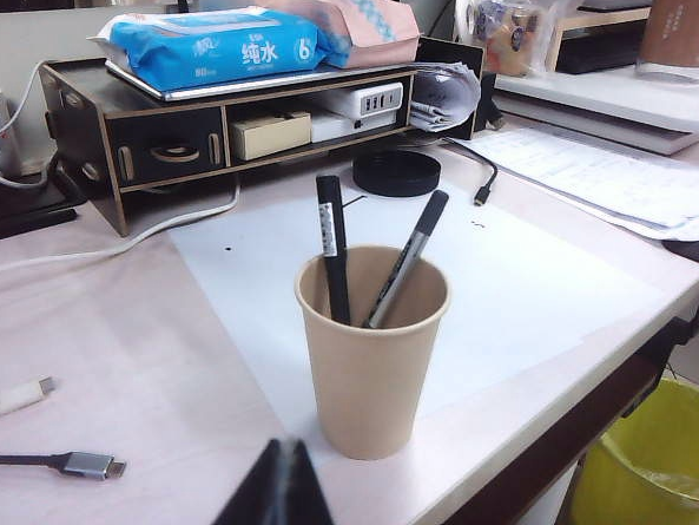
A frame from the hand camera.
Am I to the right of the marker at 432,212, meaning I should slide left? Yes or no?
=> no
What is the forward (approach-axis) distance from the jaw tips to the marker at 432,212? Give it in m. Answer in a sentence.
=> In the gripper's forward direction, the gap from the tips to the marker at 432,212 measures 0.177 m.
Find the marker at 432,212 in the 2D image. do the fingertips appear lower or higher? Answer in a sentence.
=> The fingertips are lower in the 2D image.
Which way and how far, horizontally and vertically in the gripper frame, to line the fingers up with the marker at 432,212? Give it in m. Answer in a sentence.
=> The alignment correction needed for the marker at 432,212 in the gripper's frame is 0.053 m right and 0.037 m down.
